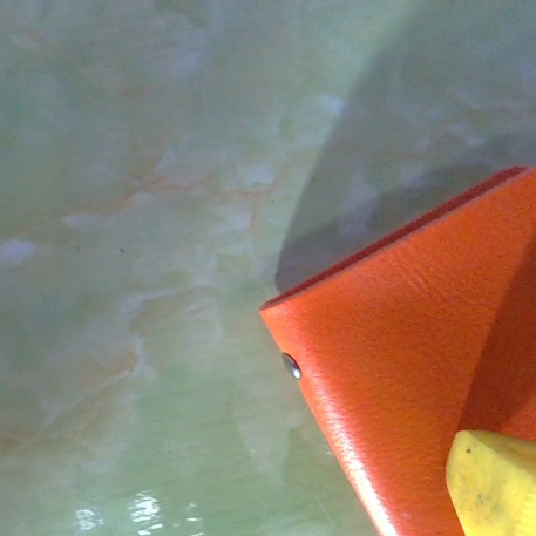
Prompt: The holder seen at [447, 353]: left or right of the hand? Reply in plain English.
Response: I'd say right.

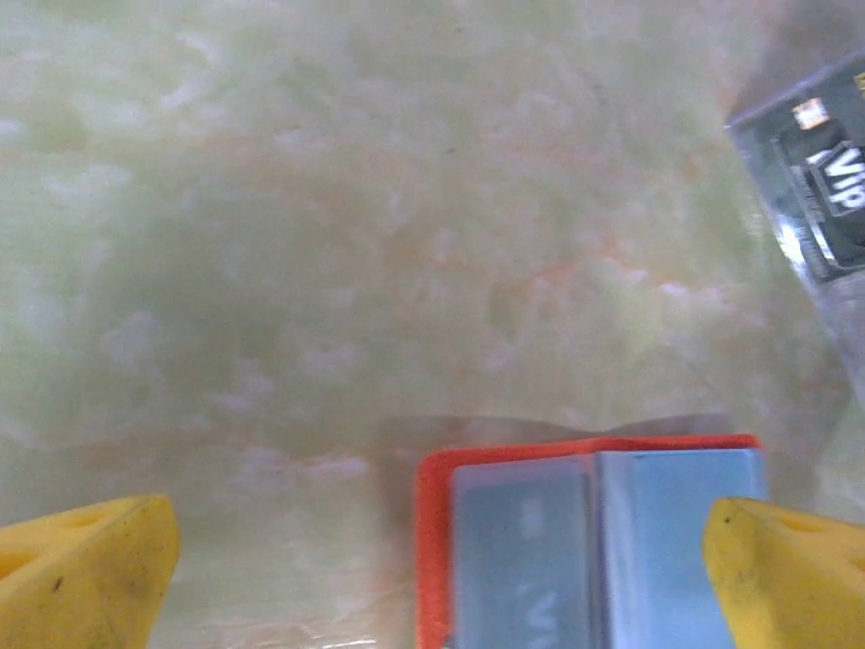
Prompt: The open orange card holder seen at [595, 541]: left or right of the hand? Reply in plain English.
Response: I'd say right.

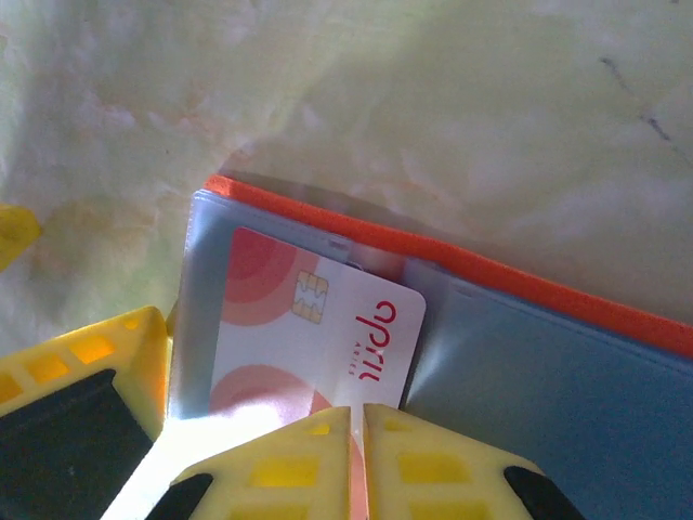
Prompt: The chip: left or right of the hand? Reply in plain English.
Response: I'd say left.

